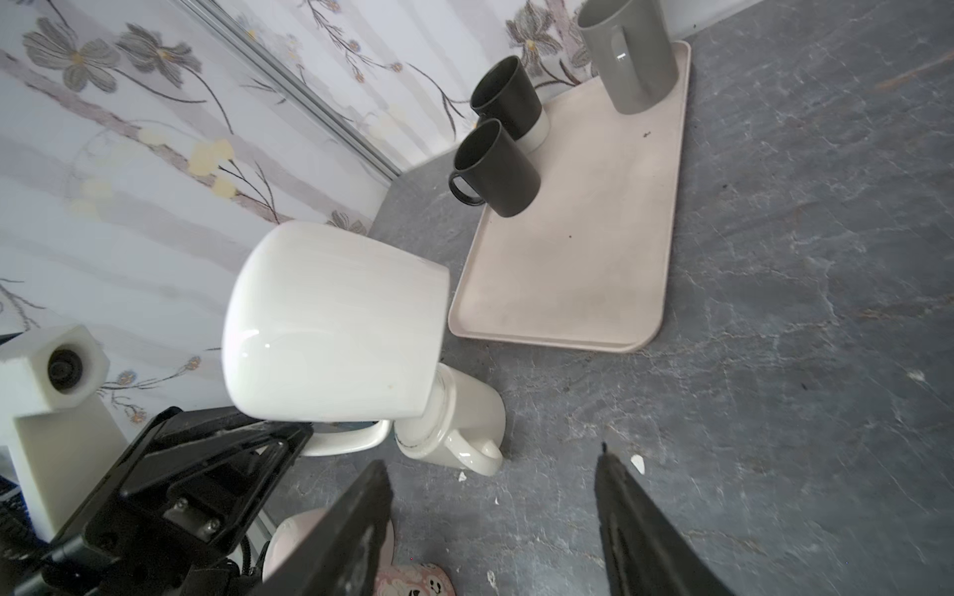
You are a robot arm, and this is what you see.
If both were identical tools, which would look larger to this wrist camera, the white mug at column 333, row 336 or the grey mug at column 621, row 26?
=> The white mug.
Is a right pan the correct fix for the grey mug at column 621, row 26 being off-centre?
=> Yes.
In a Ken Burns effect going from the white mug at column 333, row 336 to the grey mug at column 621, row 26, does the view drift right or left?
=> Right.
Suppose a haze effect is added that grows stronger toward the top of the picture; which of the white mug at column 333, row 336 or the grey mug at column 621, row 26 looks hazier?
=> The grey mug.
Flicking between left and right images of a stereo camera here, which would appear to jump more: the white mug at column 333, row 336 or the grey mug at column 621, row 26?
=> The white mug.
